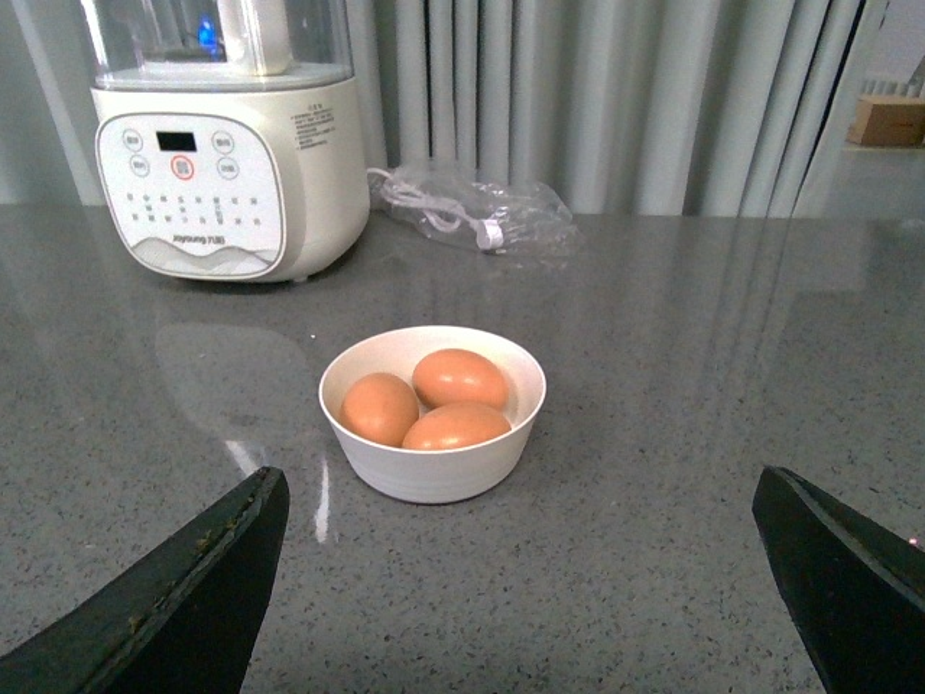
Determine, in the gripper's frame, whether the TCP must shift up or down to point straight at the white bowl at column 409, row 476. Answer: down
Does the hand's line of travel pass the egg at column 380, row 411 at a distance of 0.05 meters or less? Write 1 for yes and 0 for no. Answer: 0
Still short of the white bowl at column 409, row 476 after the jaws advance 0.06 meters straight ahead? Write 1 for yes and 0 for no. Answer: 1
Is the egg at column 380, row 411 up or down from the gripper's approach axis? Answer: down
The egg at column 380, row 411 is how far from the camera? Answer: about 0.295 meters
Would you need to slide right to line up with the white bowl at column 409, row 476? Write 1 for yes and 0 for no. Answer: 0
